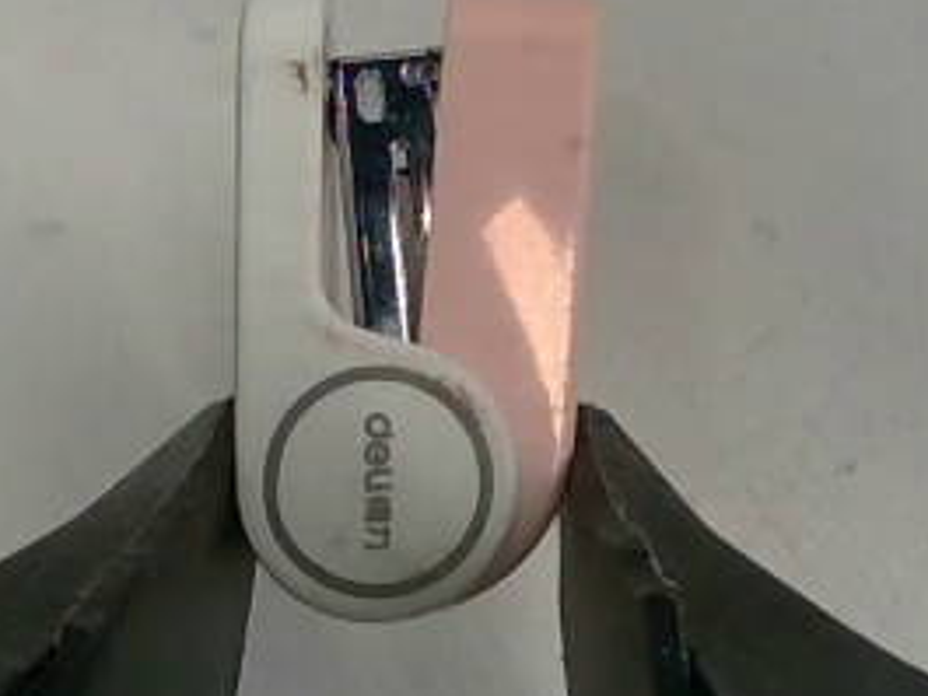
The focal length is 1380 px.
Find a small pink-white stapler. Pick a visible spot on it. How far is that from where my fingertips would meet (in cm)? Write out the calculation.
Where the fingertips would meet: at (408, 443), depth ≈ 14.9 cm
Small pink-white stapler: at (407, 253), depth ≈ 13.1 cm
Forward = object depth - fingertip depth = 13.1 - 14.9 = -1.8 cm
Right of the fingertips ≈ 0.1 cm
Down from the fingertips ≈ -2.0 cm
Straight-line distance = √(forward² + right² + down²) = √((-1.8)² + 0.1² + (-2.0)²) = 2.7 cm
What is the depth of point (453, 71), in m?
0.133
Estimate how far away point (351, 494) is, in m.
0.121
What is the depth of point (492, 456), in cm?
12.3
